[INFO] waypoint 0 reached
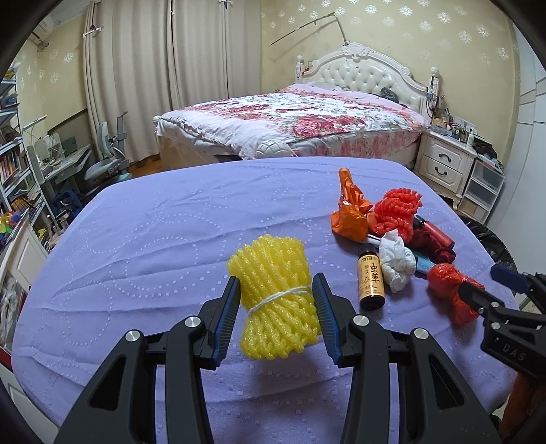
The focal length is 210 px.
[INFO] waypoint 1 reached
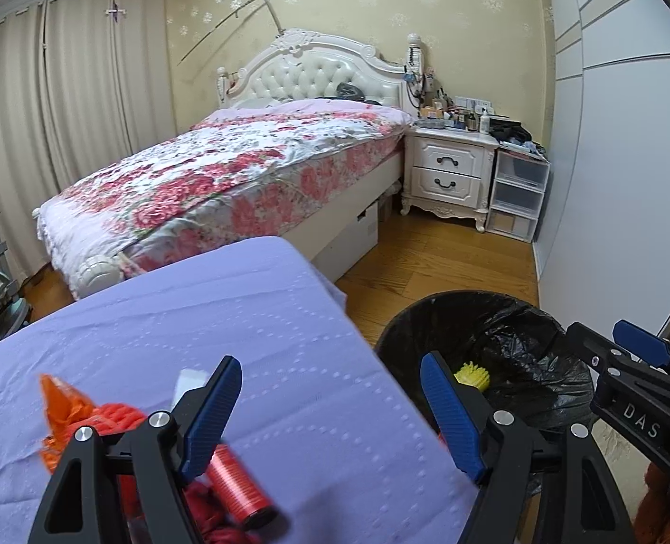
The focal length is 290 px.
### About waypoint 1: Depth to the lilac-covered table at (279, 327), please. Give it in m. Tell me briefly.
Depth: 0.232 metres.

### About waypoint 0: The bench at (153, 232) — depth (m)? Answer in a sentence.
That's 0.257 metres.

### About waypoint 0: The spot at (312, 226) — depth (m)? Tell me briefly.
0.258 metres from the camera.

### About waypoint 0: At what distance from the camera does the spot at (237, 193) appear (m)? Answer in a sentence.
It's 0.322 metres away.

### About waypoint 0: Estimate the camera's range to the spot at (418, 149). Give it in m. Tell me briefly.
1.474 metres, roughly.

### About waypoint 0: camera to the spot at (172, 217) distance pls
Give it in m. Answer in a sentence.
The spot at (172, 217) sits about 0.282 metres away.

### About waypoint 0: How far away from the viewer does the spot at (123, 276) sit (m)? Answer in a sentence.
The camera is 0.195 metres from the spot at (123, 276).

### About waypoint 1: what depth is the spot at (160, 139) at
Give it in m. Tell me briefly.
Roughly 2.385 metres from the viewpoint.

